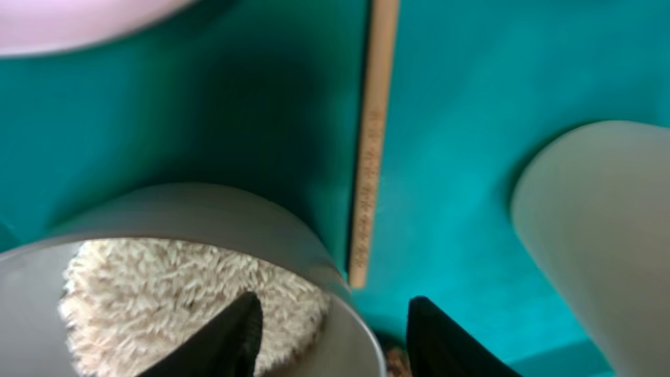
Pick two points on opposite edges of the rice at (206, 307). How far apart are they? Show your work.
True size ~ 9.6 cm
Edges: (59, 307), (328, 307)
Size in the image = 328 - 59 = 269 px
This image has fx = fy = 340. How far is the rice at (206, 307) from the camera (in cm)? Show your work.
Depth = focal length * true size / size in the image = 340 * 9.6 / 269 = 12.1 cm
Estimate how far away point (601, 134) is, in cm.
11.1
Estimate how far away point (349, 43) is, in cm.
9.8
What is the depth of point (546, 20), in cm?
10.2
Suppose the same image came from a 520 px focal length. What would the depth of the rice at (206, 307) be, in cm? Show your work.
Depth = focal length * true size / size in the image = 520 * 9.6 / 269 = 18.6 cm
